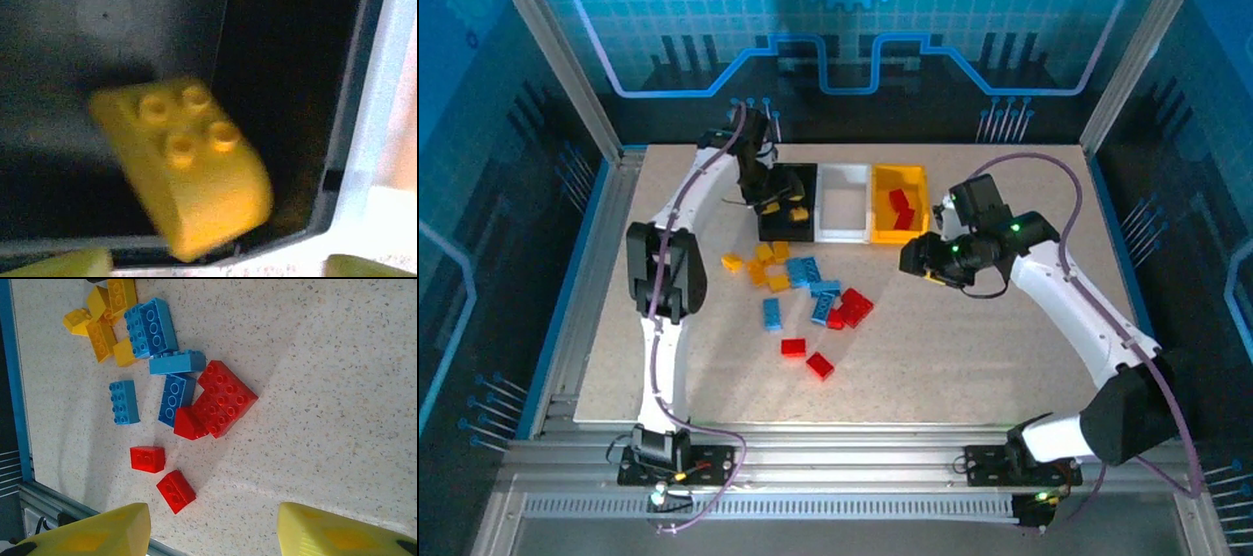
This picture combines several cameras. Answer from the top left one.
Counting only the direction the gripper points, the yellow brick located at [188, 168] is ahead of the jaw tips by 4.7 centimetres.
